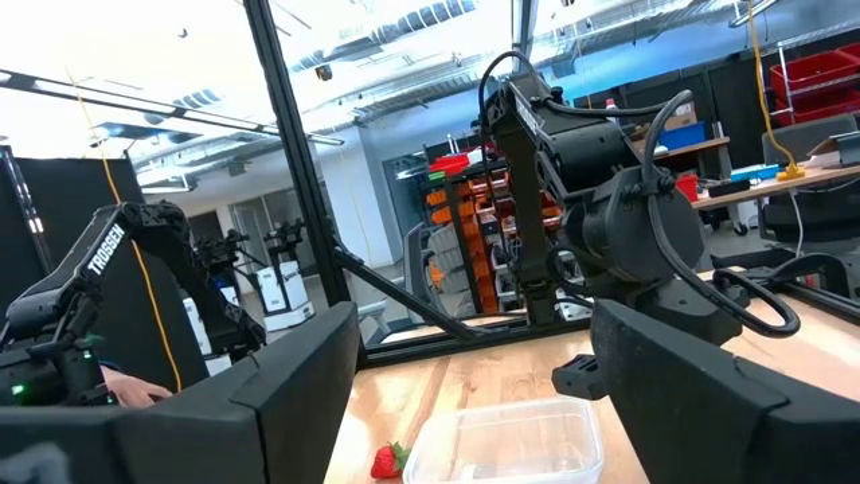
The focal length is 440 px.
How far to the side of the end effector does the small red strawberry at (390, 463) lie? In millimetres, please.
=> 55 left
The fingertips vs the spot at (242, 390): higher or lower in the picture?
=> higher
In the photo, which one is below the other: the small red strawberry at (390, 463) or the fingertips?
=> the small red strawberry at (390, 463)
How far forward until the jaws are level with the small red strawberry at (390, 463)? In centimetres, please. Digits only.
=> 25.7
